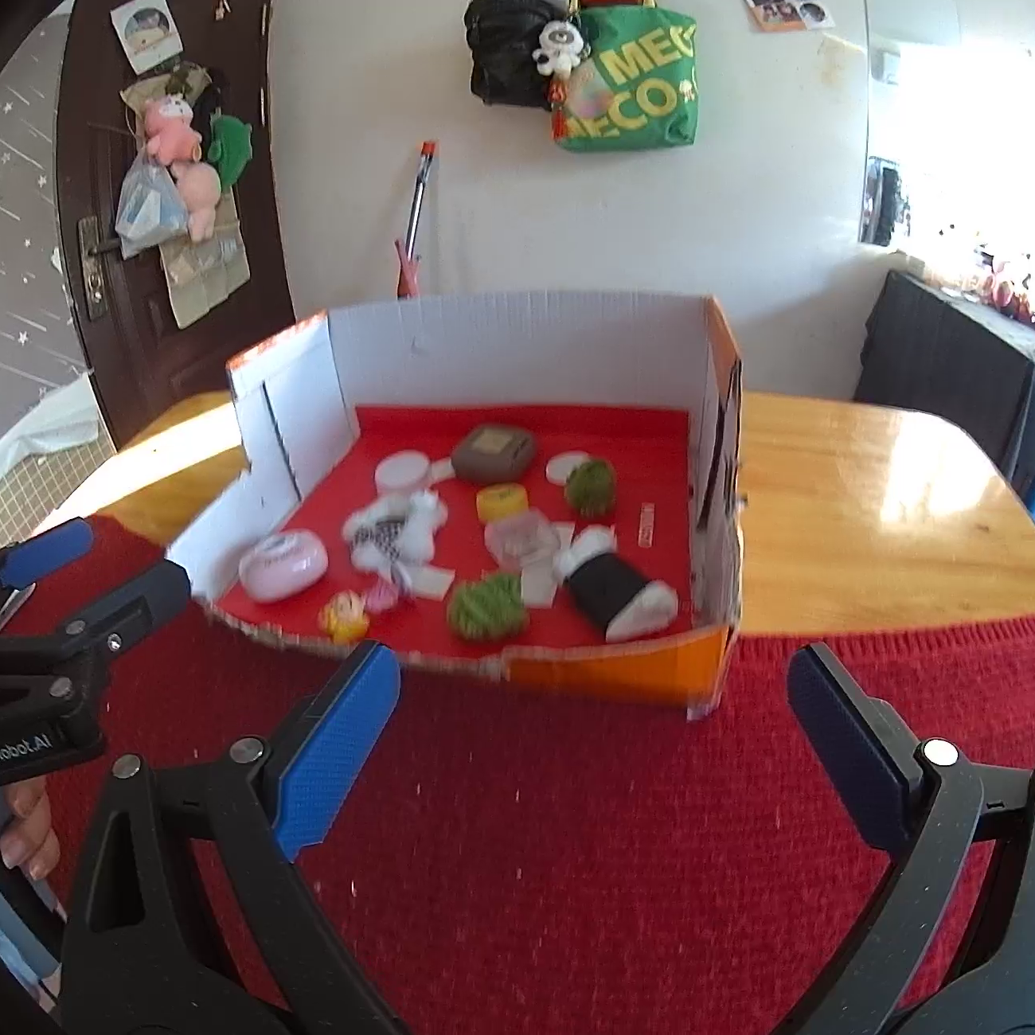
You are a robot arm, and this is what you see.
the green pom-pom at (485, 609), width
A rough figure will do.
Answer: 3 cm
Next, the distance between the cardboard box at (543, 346) and the green pom-pom at (485, 609). A rough figure will do.
Answer: 19 cm
distance camera the yellow cap at (498, 501)
A rough figure will do.
Answer: 27 cm
Estimate how far from the lens the green pom-pom at (485, 609) is. A rough figure will do.
Answer: 19 cm
